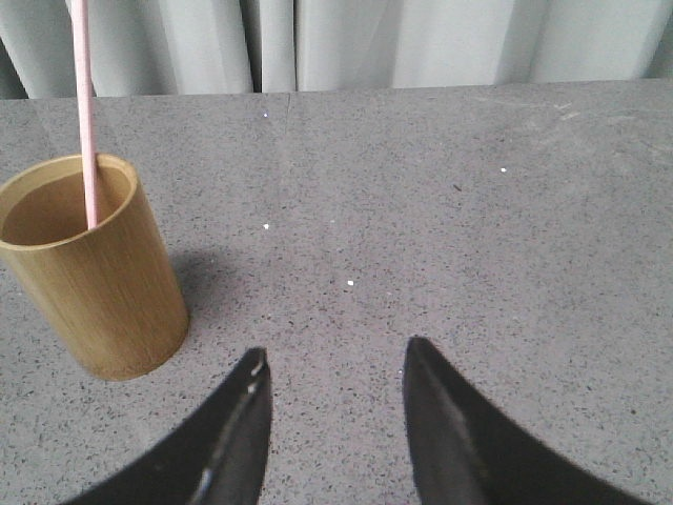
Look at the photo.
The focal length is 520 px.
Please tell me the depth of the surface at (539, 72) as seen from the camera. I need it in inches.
25.6 in.
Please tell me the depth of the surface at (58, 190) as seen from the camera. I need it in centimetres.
31.6 cm.
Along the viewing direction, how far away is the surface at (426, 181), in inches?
19.3 in.
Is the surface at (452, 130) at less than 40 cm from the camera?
No.
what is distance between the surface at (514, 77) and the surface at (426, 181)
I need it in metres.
0.246 m.
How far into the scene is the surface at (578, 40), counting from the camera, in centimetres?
61.2 cm.
